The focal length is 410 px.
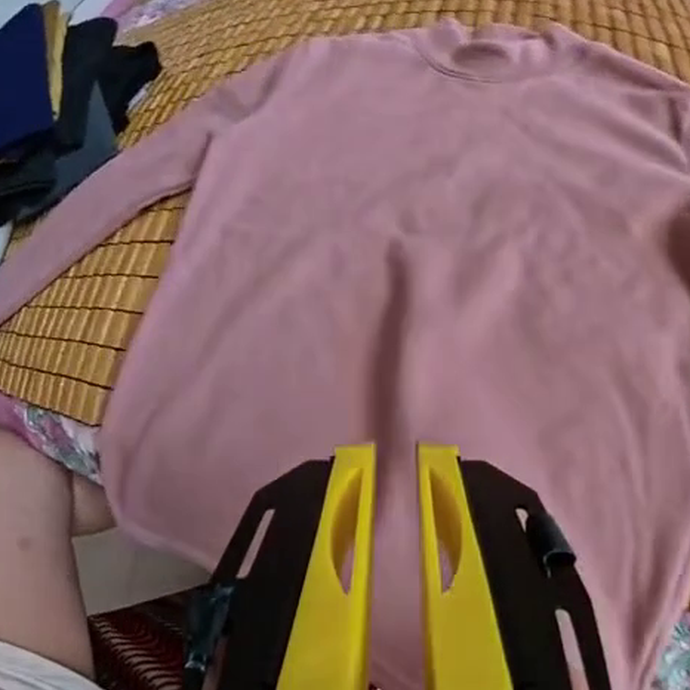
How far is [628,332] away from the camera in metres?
0.249

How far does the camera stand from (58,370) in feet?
1.399

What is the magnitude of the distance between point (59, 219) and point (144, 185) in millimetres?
179

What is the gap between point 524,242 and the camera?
0.300 m

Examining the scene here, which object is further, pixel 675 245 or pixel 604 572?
pixel 675 245

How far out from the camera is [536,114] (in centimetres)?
34.7

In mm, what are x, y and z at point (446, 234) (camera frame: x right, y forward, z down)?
(77, 323, -89)

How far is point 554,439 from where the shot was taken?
0.782ft

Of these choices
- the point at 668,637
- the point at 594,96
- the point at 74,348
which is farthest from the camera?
the point at 74,348

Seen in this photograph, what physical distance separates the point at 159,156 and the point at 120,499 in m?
0.413

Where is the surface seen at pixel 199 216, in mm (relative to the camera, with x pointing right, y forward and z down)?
(-146, 407, -131)

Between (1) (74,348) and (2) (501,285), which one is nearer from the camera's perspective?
(2) (501,285)

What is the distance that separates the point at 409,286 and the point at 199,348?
0.603ft

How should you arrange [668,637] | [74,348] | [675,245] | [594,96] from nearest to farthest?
1. [668,637]
2. [675,245]
3. [594,96]
4. [74,348]

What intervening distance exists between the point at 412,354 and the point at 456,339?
0.108 ft

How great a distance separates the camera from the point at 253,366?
13.05 inches

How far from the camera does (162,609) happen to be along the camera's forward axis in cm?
51.3

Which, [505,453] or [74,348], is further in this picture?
[74,348]

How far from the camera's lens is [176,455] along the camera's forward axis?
1.093 ft

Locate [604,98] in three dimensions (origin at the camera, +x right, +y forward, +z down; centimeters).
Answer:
(23.8, 33.1, -26.0)

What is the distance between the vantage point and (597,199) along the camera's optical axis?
0.960 ft

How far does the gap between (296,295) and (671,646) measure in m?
0.391

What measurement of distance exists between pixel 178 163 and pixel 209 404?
320 millimetres
